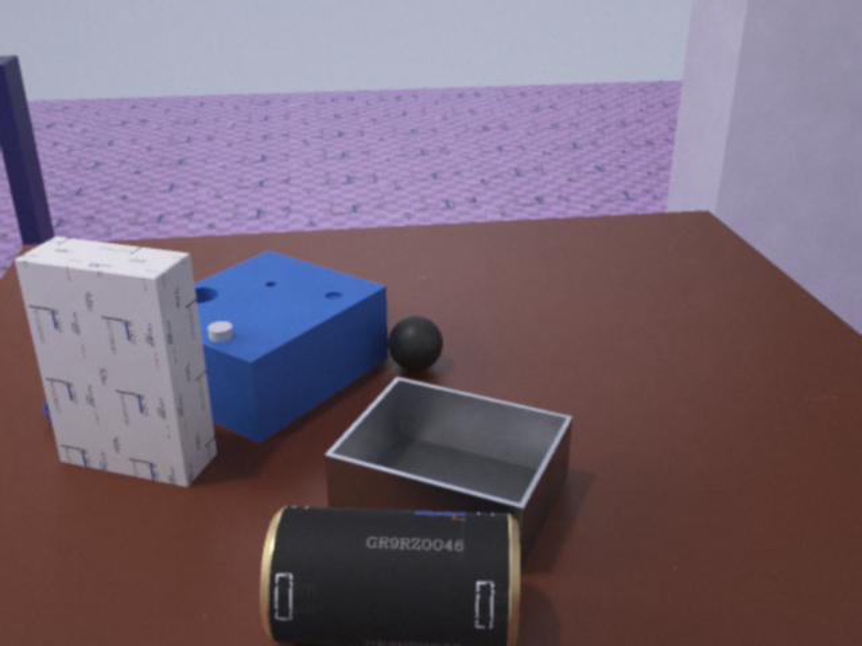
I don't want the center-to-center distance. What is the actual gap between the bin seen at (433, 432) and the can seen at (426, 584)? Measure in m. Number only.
0.01
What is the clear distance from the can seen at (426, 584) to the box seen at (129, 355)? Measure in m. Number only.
0.11
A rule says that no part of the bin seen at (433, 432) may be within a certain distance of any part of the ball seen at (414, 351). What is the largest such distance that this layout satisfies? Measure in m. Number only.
0.07
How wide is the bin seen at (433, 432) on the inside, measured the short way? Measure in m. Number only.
0.09
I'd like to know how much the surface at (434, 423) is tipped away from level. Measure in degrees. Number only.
90
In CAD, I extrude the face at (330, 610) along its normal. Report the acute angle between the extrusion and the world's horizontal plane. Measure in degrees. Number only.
14
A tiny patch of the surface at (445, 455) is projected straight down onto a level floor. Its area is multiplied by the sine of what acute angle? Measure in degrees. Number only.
90
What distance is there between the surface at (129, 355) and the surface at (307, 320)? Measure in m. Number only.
0.14
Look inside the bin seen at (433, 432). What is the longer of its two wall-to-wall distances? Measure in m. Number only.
0.11
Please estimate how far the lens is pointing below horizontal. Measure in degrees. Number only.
27
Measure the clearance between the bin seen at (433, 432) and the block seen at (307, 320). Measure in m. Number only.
0.07
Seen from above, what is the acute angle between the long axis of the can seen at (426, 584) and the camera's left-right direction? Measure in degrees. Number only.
3
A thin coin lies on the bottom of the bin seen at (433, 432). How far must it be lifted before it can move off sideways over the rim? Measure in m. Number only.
0.04
